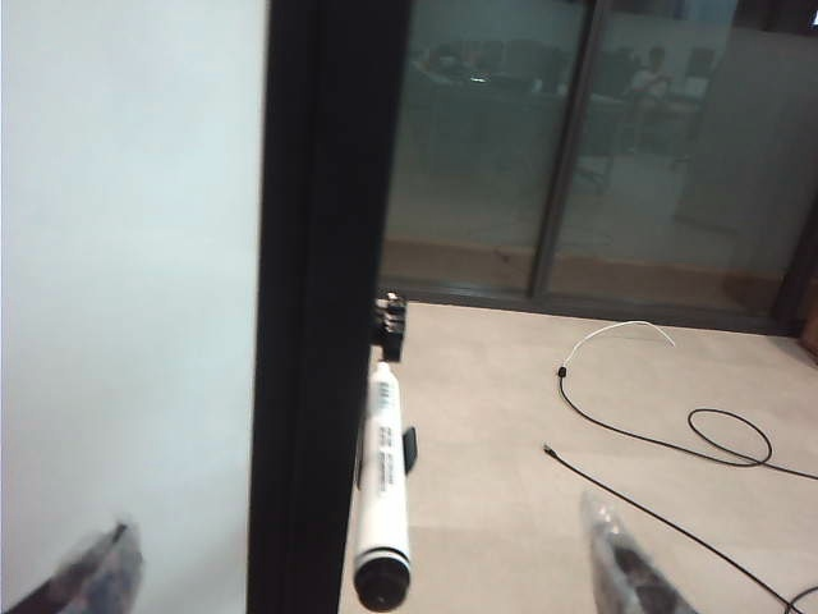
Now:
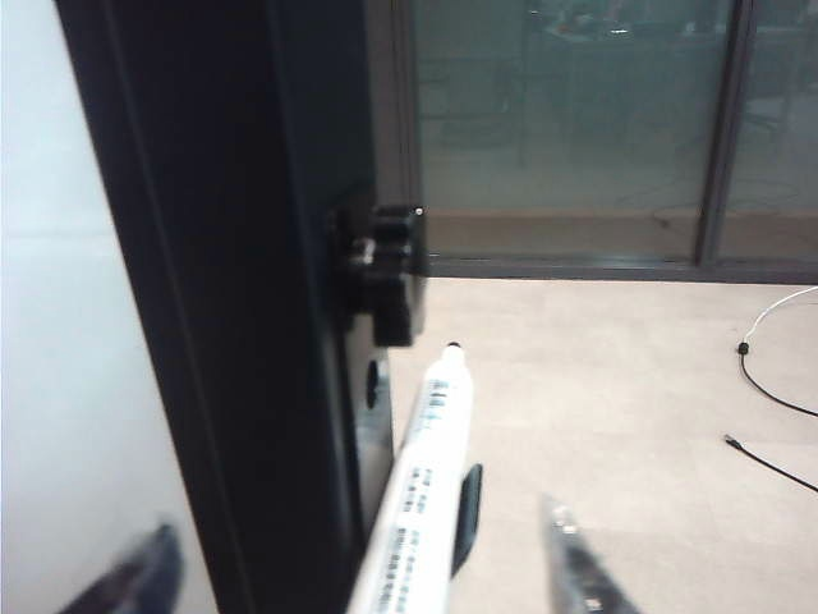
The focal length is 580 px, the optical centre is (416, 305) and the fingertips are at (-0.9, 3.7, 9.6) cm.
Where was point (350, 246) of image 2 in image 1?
[376, 312]
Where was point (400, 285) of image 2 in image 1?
[400, 336]
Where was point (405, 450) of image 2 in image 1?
[372, 419]
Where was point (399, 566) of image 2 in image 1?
[385, 467]
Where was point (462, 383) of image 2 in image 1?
[394, 384]
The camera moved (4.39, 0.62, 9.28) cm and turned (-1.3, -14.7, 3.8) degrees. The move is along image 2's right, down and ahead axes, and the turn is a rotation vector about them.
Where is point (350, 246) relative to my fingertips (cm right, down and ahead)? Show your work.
Same point in image 1: (376, 312)
Lens distortion: small
Corrected for the turn = (376, 312) rotated by (1.3, 14.7, -3.8) degrees = (526, 296)
Parallax in x = 526 - 350 = 176 px
Pixels from centre = 526 - 416 = 110 px
Depth = (focal length * move right - pixels from centre * move ahead) / parallax = (580 * 4.39 - 110 * 9.28) / 176 = (2546.2 - 1020.8) / 176 = 1525.4 / 176 = 8.7 cm
Right of the camera = (x - centre x) * depth / focal length = (350 - 416) * 8.7 / 580 = -1.0 cm
Down from the camera = (y - centre y) * depth / focal length = (246 - 305) * 8.7 / 580 = -0.9 cm
From the fingertips = (right, down, depth) - fingertips = (-1.0, -0.9, 8.7) - (-0.9, 3.7, 9.6) = (-0.1, -4.6, -0.9) cm
Is that point where the fingertips would close? no
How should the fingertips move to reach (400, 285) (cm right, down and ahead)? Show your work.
Same point in image 1: (400, 336)
Lens distortion: small
Corrected for the turn = (400, 336) rotated by (1.3, 14.7, -3.8) degrees = (553, 319)
Parallax in x = 553 - 400 = 153 px
Pixels from centre = 553 - 416 = 137 px
Depth = (focal length * move right - pixels from centre * move ahead) / parallax = (580 * 4.39 - 137 * 9.28) / 153 = (2546.2 - 1271.36) / 153 = 1274.84 / 153 = 8.3 cm
Right of the camera = (x - centre x) * depth / focal length = (400 - 416) * 8.3 / 580 = -0.2 cm
Down from the camera = (y - centre y) * depth / focal length = (285 - 305) * 8.3 / 580 = -0.3 cm
From the fingertips = (right, down, depth) - fingertips = (-0.2, -0.3, 8.3) - (-0.9, 3.7, 9.6) = (0.7, -4.0, -1.3) cm
Is that point where the fingertips would close? no
